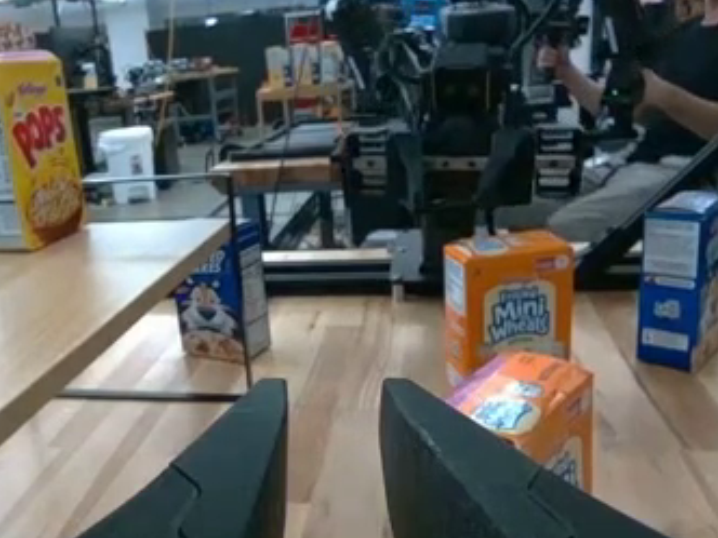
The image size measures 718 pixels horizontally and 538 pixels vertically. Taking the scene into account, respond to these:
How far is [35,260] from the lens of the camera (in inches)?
16.60

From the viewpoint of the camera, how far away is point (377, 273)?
31.21 inches

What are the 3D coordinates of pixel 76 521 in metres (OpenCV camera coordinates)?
(-0.170, 0.153, 0.401)

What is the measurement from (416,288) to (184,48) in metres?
3.978

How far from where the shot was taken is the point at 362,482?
1.425ft

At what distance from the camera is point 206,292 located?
0.598 meters

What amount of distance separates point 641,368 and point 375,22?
0.503 metres

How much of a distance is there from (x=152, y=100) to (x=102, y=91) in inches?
12.11

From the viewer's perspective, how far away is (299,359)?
0.617m

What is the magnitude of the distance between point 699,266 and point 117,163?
4278 millimetres

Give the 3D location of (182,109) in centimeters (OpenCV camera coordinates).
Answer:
(-113.3, -102.2, 440.8)

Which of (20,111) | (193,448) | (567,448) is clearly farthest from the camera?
(20,111)

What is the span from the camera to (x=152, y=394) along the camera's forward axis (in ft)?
1.847

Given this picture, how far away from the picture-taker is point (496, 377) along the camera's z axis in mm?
289

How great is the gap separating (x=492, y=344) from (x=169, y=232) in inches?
9.10

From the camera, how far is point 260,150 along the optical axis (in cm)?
198.0

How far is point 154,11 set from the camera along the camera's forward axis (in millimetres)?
4259

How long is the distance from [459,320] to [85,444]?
0.930 ft

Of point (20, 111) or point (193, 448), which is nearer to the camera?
point (193, 448)

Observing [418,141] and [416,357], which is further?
[416,357]

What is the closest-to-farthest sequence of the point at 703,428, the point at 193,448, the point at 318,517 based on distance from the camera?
the point at 193,448 → the point at 318,517 → the point at 703,428

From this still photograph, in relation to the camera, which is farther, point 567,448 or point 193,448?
point 567,448

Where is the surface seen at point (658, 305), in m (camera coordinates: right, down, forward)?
(0.226, 0.029, 0.562)
